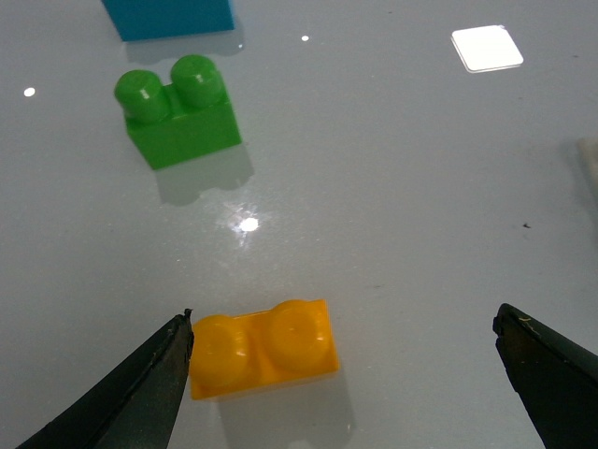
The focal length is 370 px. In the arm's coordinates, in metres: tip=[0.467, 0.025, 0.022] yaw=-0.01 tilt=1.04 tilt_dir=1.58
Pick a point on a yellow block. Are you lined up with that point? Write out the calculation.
Yellow block: at (263, 349)
Spot straight below the gripper: (324, 346)
Offset right in the image: about -0.024 m
Offset up in the image: about 0.001 m
Image right, in the arm's axes = (cos(yaw), sin(yaw)) = (cos(-0.01), sin(-0.01)) = (1.000, -0.010)
Image up, in the arm's axes = (-sin(yaw), cos(yaw)) = (0.010, 1.000)
Move = offset right * image right + offset up * image up = -0.024 * (1.000, -0.010) + 0.001 * (0.010, 1.000) = (-0.024, 0.001) m
Goal = tip + move = (0.467, 0.025) + (-0.024, 0.001) = (0.443, 0.026) m
Length of the move = sqrt((-0.024)^2 + 0.001^2) = 0.024 m
Lined up (within 0.02 m)? 0.024 >= 0.02, so no
